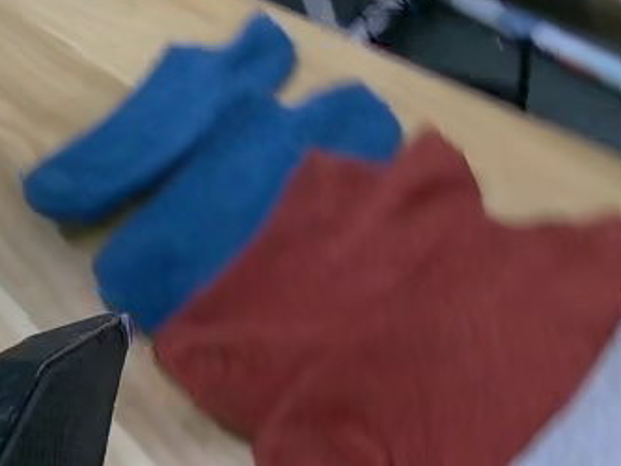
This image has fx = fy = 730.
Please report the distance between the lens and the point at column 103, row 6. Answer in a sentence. Measured from the camera, the point at column 103, row 6 is 21.3 in away.
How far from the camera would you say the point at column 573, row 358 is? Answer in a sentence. From the viewpoint of this photo, the point at column 573, row 358 is 10.8 in away.
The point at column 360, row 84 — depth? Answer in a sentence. The point at column 360, row 84 lies at roughly 15.5 in from the camera.
